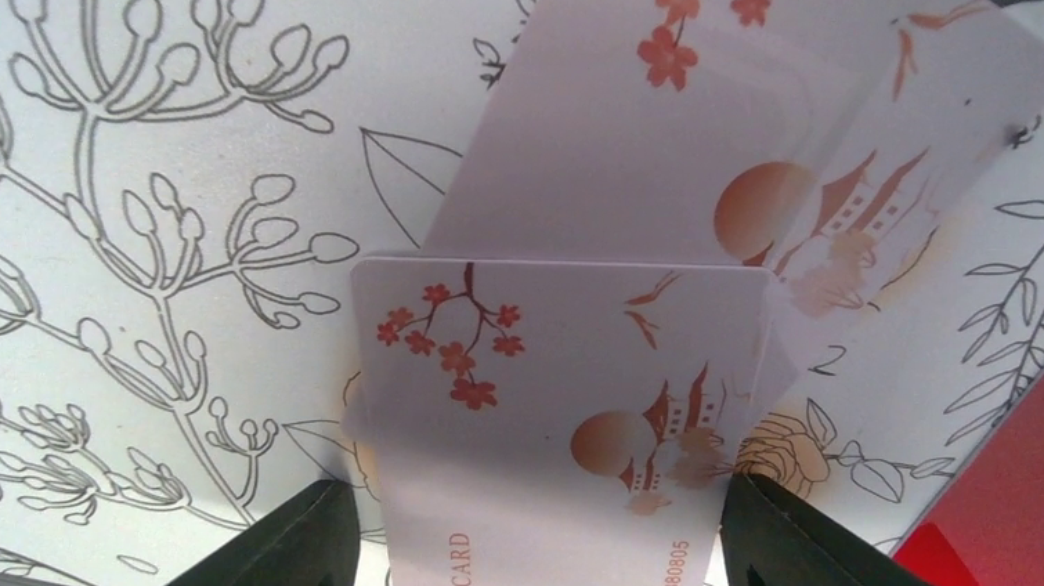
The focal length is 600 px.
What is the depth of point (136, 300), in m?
0.08
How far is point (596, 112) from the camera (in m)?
0.07
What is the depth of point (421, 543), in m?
0.10
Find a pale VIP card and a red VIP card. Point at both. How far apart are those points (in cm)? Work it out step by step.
Pale VIP card: pixel (559, 408), depth ≈ 8.5 cm
Red VIP card: pixel (1010, 543), depth ≈ 9.9 cm
Offset across the image ≈ 8.0 cm
Depth offset = 9.9 − 8.5 = 1.4 cm
Distance = √(offset across the image² + depth offset²) = √(8.0² + 1.4²) = 8.1 cm
